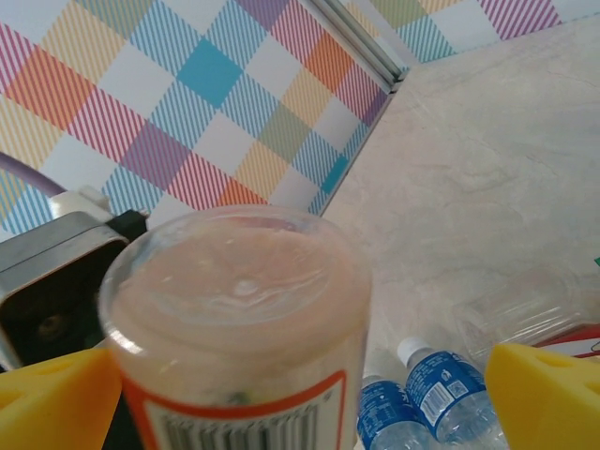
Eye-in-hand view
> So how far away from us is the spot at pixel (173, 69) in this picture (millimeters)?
Approximately 614 millimeters
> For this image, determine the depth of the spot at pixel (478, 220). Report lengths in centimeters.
Approximately 42.4 centimeters
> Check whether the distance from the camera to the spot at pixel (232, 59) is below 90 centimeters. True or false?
True
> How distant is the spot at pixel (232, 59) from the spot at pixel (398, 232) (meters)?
Approximately 0.422 meters
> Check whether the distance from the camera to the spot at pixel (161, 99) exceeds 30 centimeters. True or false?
True
